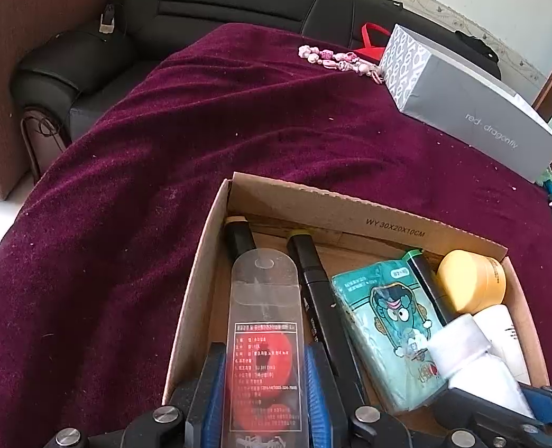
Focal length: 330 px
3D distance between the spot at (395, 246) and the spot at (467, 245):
51 millimetres
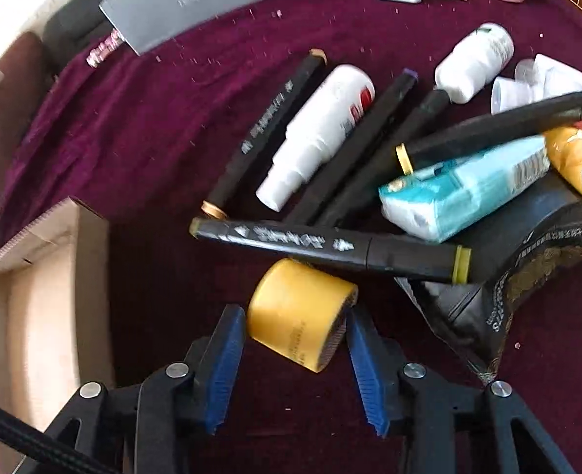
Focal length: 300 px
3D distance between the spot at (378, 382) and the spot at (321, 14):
301 millimetres
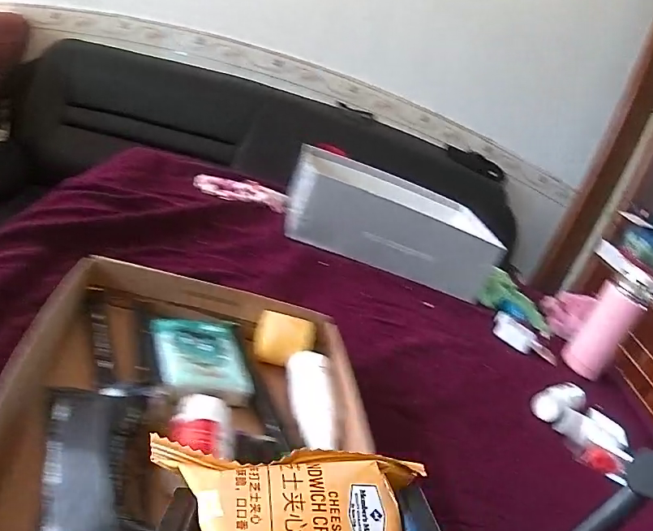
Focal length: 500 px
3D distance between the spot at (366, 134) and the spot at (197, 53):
667 millimetres
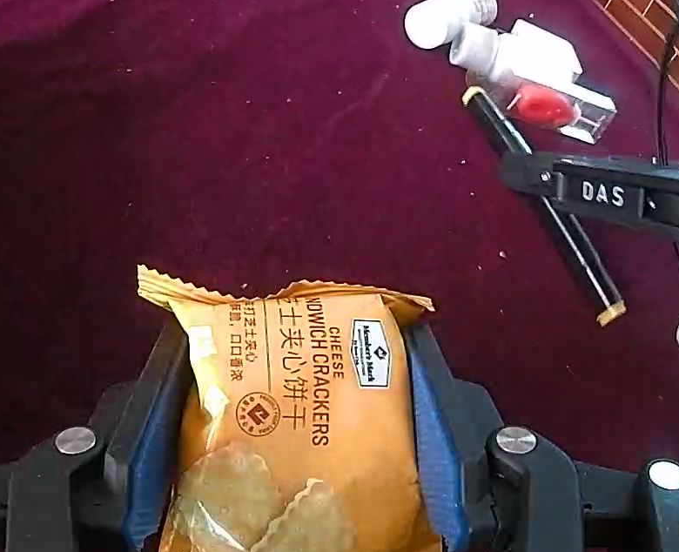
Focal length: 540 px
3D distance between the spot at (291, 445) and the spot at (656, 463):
62 millimetres
